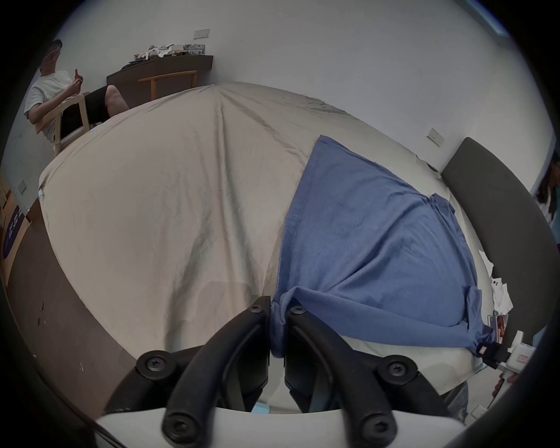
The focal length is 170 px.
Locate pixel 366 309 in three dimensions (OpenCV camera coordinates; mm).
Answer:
(86, 85, 137)

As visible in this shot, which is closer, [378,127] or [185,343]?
[185,343]

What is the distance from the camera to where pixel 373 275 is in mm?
180

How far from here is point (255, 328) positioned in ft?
0.226

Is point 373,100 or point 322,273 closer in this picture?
point 322,273

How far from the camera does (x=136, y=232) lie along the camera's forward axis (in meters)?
0.149

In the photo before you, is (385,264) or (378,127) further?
(378,127)

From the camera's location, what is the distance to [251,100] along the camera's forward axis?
58.7 centimetres

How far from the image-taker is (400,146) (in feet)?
3.016

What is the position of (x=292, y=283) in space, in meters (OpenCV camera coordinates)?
(0.013, 0.060, 0.164)

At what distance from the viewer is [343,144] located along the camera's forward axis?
47.1 centimetres

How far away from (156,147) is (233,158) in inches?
6.87

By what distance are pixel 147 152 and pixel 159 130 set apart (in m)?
0.117

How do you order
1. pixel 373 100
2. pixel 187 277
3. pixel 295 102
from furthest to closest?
pixel 373 100 → pixel 295 102 → pixel 187 277

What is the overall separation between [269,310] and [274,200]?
16.9cm

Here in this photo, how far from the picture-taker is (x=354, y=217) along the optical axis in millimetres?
248

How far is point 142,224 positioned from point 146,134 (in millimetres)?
302

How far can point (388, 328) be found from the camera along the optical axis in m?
0.132

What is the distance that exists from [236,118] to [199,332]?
1.637ft

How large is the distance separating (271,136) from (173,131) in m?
0.245

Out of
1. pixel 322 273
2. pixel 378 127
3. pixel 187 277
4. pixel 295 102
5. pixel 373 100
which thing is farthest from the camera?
pixel 378 127

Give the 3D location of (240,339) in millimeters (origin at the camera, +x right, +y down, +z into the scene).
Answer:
(-17, 49, 59)

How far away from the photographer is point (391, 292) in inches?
6.65
